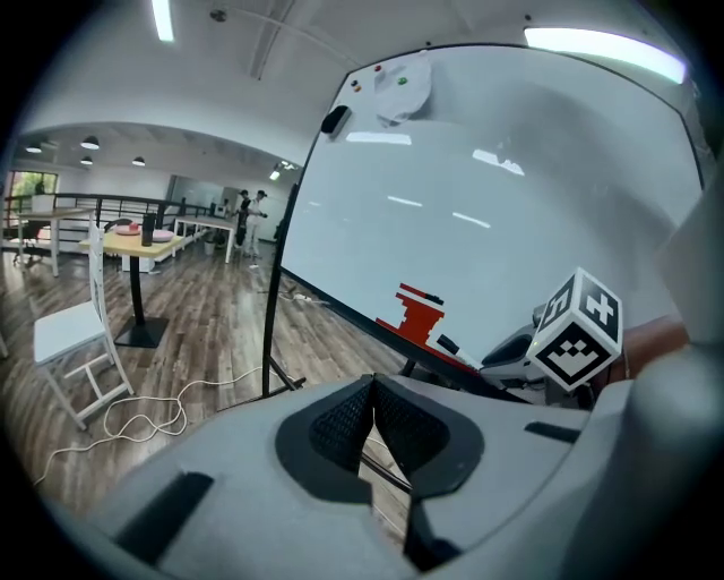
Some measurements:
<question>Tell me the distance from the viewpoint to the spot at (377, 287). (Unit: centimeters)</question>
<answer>38.2</answer>
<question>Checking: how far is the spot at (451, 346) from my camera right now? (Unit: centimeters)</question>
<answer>27.0</answer>
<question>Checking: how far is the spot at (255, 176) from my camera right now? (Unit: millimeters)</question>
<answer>3543</answer>
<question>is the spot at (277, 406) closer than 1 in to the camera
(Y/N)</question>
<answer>N</answer>
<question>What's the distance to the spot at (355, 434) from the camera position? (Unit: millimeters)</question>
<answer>76</answer>
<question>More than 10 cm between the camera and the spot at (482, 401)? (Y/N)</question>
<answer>N</answer>
